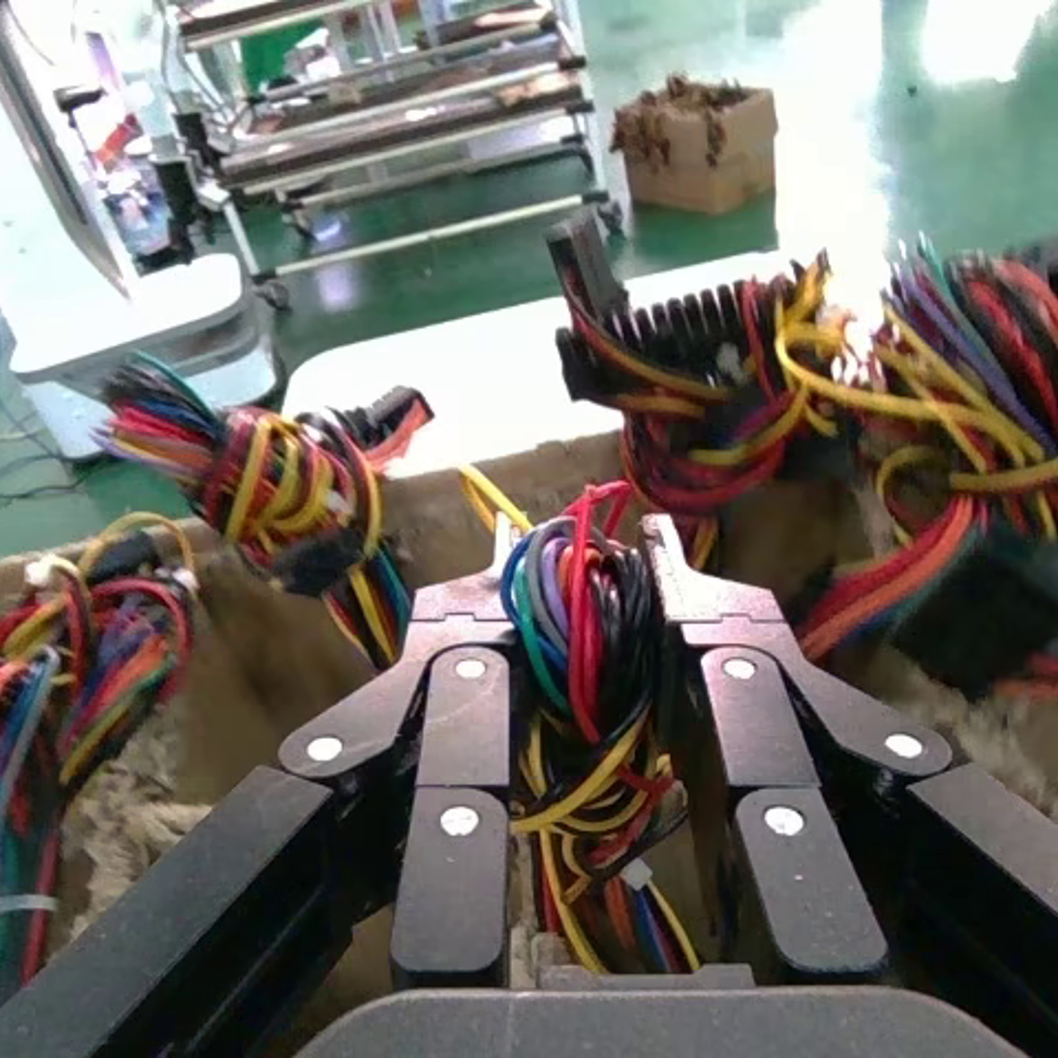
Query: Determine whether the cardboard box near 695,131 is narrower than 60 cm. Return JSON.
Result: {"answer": true}
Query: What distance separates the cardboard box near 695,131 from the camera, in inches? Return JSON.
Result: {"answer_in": 109}
